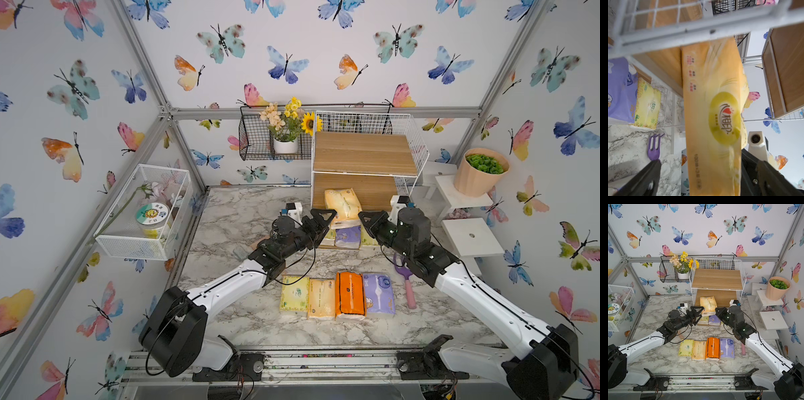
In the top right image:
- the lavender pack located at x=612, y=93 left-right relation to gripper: left
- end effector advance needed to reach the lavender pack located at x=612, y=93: 14.4 cm
